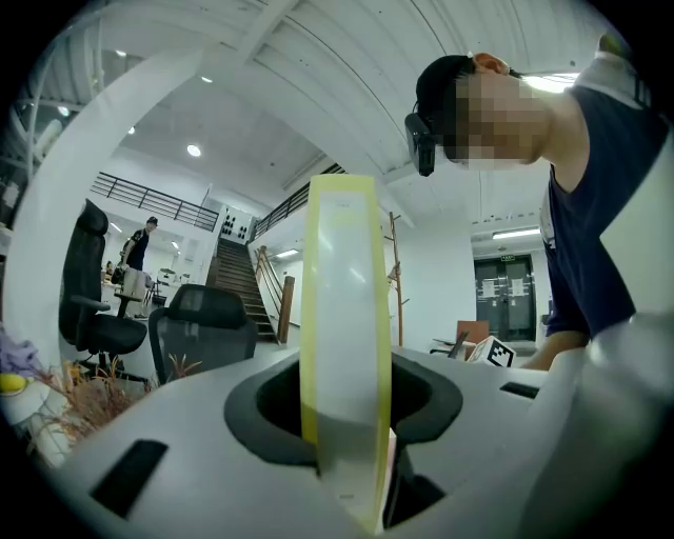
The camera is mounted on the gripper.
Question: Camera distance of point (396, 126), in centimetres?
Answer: 125.4 centimetres

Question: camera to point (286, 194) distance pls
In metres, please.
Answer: 6.215 metres

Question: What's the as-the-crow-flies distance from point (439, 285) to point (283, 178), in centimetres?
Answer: 629.2 centimetres

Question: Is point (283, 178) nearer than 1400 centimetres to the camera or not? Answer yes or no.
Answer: yes

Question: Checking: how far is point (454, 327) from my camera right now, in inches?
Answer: 80.5 inches

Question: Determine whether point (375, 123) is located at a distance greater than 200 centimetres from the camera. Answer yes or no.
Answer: no

